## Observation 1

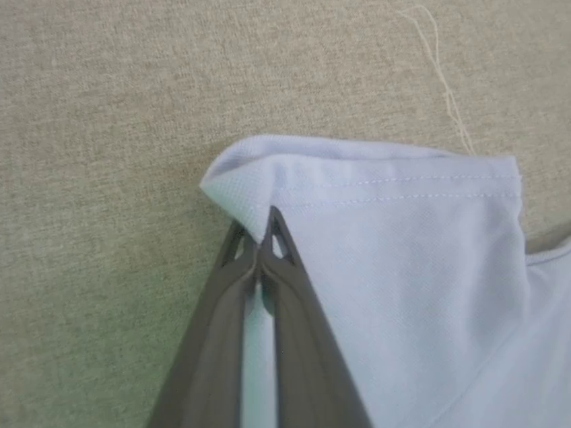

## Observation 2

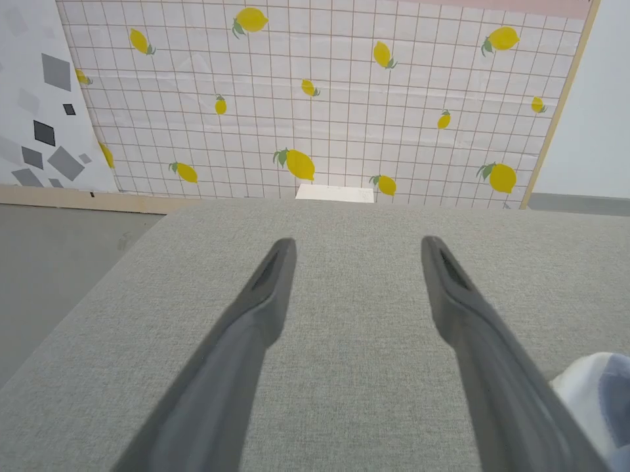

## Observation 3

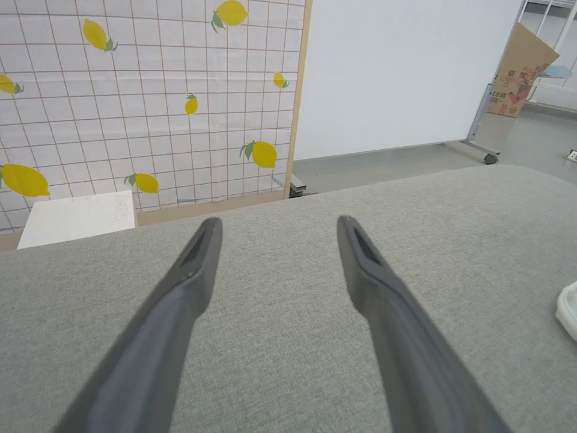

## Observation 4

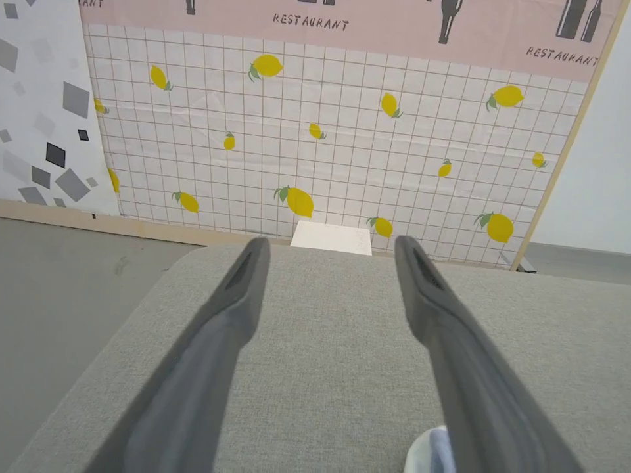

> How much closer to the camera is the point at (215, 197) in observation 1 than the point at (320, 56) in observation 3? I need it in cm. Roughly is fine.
82
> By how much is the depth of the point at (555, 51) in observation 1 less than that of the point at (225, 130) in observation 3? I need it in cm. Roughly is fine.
55
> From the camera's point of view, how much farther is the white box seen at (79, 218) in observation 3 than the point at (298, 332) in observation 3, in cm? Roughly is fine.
38
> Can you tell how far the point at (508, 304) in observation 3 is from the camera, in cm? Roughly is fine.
27
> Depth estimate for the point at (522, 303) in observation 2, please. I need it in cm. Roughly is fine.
26
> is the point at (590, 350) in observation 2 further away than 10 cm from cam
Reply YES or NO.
YES
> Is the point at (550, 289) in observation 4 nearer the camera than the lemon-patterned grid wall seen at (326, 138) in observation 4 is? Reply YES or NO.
YES
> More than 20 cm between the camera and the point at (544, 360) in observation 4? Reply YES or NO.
YES
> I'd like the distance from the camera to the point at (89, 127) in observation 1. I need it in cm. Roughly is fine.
10
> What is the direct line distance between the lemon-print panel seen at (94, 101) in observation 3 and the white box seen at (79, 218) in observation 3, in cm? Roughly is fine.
24
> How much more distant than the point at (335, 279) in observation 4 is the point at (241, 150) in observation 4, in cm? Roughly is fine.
46
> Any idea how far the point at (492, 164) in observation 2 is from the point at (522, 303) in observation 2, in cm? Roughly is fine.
68
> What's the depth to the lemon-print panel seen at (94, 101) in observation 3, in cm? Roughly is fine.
56
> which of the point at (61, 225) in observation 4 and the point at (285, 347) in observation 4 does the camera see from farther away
point at (61, 225) in observation 4
